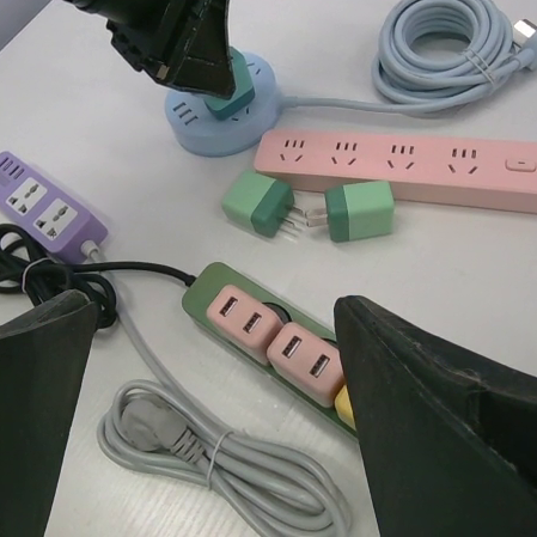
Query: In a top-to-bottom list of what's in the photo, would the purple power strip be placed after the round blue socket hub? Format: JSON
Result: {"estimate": "yes"}
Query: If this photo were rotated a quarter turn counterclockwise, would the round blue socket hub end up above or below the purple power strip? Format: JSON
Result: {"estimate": "above"}
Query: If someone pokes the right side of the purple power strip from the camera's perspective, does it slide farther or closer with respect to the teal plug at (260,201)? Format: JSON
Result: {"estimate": "farther"}
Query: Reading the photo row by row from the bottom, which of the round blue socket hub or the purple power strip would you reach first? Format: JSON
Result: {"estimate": "the purple power strip"}
